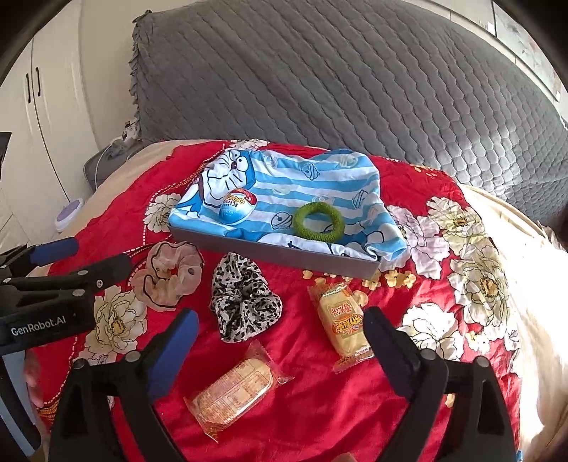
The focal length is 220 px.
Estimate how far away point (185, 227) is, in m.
0.281
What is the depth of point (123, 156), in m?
0.697
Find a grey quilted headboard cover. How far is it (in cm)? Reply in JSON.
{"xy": [337, 78], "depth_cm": 44.8}
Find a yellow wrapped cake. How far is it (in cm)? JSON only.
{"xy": [343, 322], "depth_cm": 20.5}
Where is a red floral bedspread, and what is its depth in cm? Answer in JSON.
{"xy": [320, 409], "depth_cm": 16.0}
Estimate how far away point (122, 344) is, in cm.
20.5
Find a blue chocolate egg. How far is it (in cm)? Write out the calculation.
Location: (237, 207)
Edge pixels: (225, 197), (246, 217)
Size in the image = sqrt((246 - 225)^2 + (217 - 197)^2) = 29 px
Actual size: about 4.3 cm
Distance = focal length * actual size / size in the image = 220 * 4.3 / 29 = 32.6 cm
